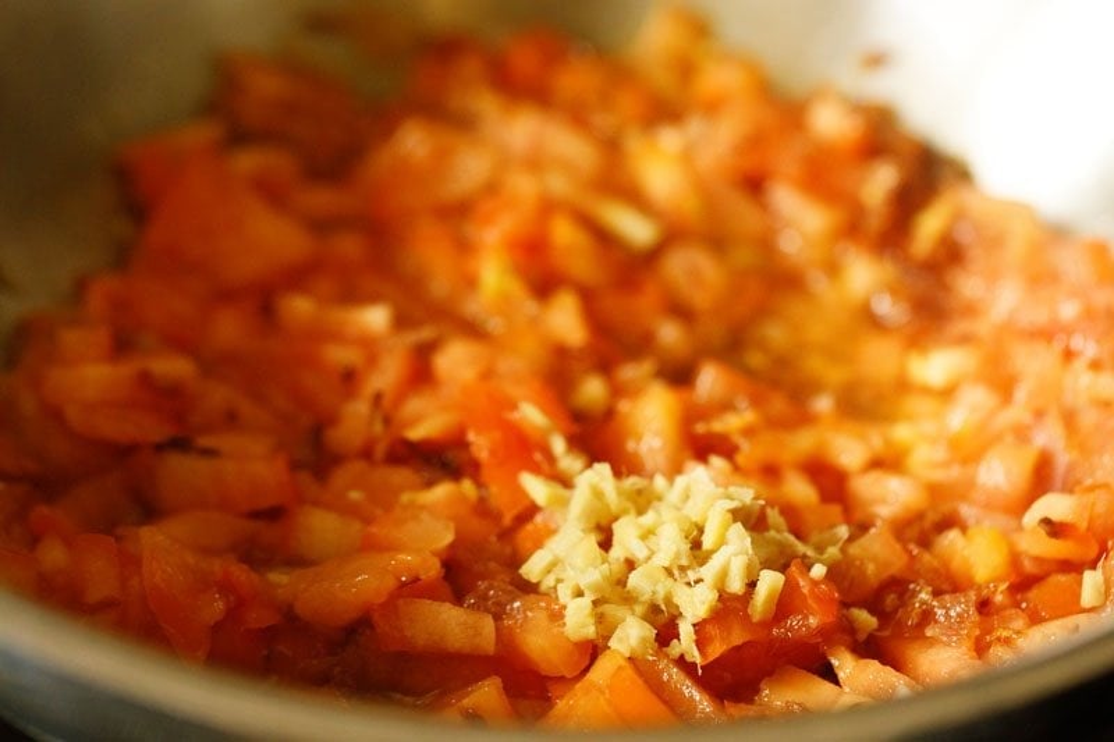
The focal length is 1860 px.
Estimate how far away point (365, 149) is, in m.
0.30
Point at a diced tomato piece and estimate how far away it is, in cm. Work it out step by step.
Position in the image: (222, 231)
Opposite edges: (151, 215), (314, 252)
Size in the image = sqrt((314 - 151)**2 + (252 - 215)**2) = 167 px
Actual size ~ 2.5 cm
Distance from the camera = focal length * actual size / size in the image = 1860 * 2.5 / 167 = 27.8 cm
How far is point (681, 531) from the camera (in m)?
0.22
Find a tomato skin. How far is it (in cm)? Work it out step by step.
Position in the image: (780, 636)
Opposite edges: (715, 693), (836, 589)
Size in the image = sqrt((836 - 715)**2 + (693 - 589)**2) = 160 px
Actual size ~ 1.8 cm
Distance from the camera = focal length * actual size / size in the image = 1860 * 1.8 / 160 = 20.9 cm
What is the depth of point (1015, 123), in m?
0.29
